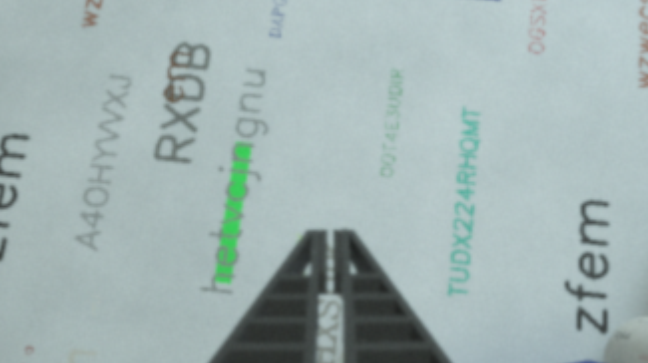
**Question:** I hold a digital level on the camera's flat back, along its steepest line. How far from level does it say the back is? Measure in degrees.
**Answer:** 10

